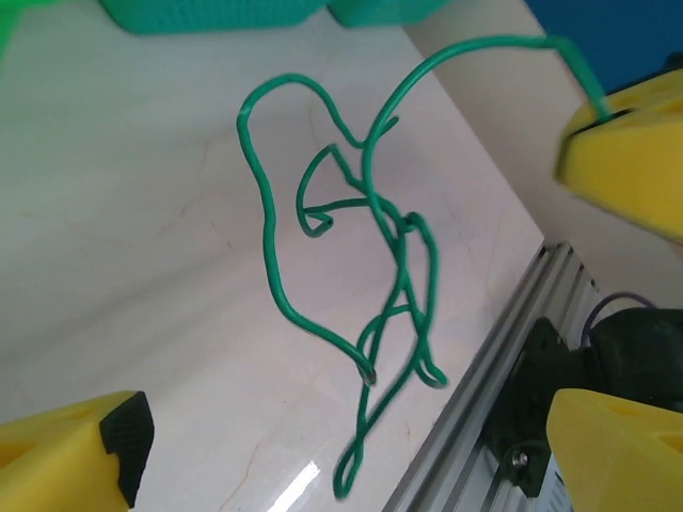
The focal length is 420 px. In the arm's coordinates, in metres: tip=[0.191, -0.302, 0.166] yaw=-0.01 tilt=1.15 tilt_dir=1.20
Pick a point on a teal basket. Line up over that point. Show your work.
Teal basket: at (139, 16)
Where the gripper would land: (151, 470)
Gap right in the picture ≈ -0.079 m
Gap up in the picture ≈ 0.259 m
Picture right, in the arm's axes = (cos(yaw), sin(yaw)) = (cos(-0.01), sin(-0.01)) = (1.000, -0.010)
Picture up, in the arm's axes = (-sin(yaw), cos(yaw)) = (0.010, 1.000)
Move = gap right · picture right + gap up · picture up = -0.079 · (1.000, -0.010) + 0.259 · (0.010, 1.000) = (-0.076, 0.260) m
Goal = tip + move = (0.191, -0.302) + (-0.076, 0.260) = (0.115, -0.042) m
Length of the move = √((-0.076)² + 0.260²) = 0.271 m
Already lined up (within 0.02 m)? 0.271 ≥ 0.02, so no
